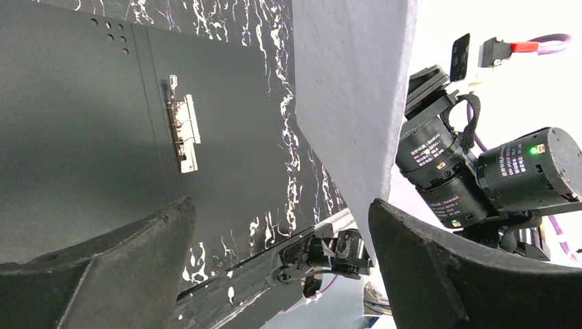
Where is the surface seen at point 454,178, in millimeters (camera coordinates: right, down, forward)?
(152, 10, 266)

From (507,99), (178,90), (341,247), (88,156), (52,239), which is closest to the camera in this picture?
(52,239)

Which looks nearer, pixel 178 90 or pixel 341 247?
pixel 178 90

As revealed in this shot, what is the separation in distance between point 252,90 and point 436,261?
0.507 m

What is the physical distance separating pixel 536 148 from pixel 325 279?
0.560 meters

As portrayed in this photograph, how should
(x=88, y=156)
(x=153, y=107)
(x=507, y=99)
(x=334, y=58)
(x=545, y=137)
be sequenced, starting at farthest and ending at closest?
(x=507, y=99) → (x=153, y=107) → (x=88, y=156) → (x=545, y=137) → (x=334, y=58)

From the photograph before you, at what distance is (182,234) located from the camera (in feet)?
0.433

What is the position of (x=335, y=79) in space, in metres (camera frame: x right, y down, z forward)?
(0.027, -0.048, 0.163)

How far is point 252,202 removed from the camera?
0.523 m

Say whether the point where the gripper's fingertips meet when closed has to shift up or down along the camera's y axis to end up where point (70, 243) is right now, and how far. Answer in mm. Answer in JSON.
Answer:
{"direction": "down", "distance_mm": 61}

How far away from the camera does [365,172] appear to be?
0.161 m

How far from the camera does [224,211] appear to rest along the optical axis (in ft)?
1.544

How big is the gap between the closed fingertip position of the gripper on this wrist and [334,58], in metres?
0.081

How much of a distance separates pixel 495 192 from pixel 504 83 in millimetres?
533

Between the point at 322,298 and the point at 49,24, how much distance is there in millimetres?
670

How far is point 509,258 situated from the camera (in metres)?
0.074

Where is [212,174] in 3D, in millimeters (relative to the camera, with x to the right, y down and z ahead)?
(-113, 11, 457)

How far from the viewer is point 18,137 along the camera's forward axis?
0.911 ft

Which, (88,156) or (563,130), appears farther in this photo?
(88,156)

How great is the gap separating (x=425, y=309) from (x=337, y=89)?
115 millimetres

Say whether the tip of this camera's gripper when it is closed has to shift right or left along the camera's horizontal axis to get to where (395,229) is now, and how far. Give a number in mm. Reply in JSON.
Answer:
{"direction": "right", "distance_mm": 44}

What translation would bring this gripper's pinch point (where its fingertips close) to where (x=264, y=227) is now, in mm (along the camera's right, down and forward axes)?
(-36, 93, 393)

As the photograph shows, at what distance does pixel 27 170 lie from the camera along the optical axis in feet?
0.920

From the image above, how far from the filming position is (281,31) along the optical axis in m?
0.641

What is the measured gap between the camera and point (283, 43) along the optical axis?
25.21 inches

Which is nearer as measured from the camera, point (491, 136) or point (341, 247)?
point (341, 247)

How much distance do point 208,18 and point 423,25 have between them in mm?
525
